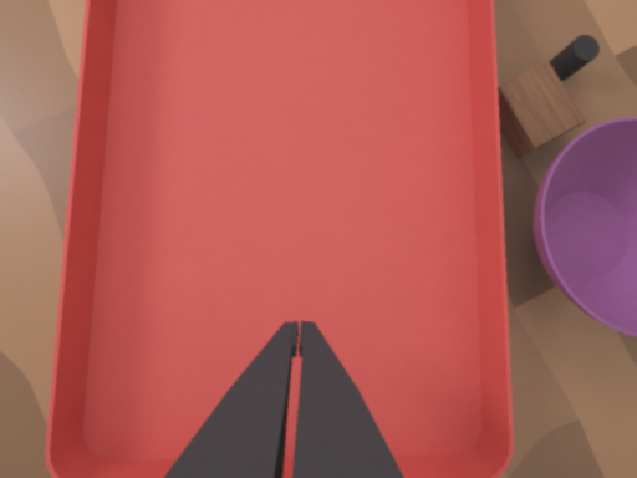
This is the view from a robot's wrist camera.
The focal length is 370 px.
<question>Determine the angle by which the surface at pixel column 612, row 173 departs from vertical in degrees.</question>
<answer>42</answer>
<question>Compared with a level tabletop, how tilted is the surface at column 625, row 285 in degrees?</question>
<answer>47</answer>
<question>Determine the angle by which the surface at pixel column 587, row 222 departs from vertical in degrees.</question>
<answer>90</answer>
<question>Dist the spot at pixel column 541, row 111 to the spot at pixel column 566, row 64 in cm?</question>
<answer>4.3</answer>
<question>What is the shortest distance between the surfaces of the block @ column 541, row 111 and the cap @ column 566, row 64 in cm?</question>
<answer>1.4</answer>
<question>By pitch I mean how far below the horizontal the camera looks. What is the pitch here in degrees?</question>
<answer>83</answer>
